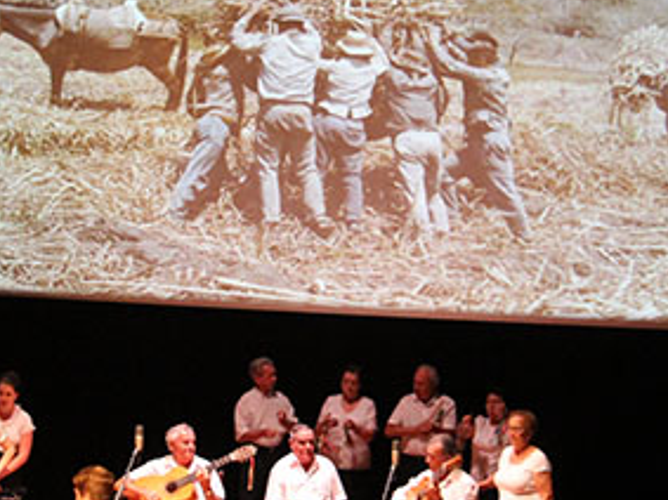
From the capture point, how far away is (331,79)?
11027mm

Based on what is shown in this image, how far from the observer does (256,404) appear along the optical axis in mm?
10811

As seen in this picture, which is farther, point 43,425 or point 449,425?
point 43,425

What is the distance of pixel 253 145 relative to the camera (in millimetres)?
11159

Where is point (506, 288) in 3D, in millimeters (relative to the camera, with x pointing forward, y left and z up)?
(10778, -1161, -265)

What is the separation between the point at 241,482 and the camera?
446 inches

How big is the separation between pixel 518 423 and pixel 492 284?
194 centimetres

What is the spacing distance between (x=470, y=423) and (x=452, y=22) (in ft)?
8.87

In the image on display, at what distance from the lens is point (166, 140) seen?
1130cm

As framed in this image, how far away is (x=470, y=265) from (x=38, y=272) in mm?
3167

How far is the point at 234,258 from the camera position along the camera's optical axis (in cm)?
1118

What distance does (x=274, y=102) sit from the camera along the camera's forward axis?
11128 millimetres

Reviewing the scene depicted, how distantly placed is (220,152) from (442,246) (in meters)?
1.71

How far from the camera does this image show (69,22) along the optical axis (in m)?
11.4

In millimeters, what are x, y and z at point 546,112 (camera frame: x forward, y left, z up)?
(10726, -1412, 915)

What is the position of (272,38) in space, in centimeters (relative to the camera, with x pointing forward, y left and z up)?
(1111, 43, 146)

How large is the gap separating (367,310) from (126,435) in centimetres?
270

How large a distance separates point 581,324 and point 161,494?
3082 mm

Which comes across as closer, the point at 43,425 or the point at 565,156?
the point at 565,156

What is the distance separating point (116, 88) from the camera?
11.4 m

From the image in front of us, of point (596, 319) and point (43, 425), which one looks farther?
point (43, 425)
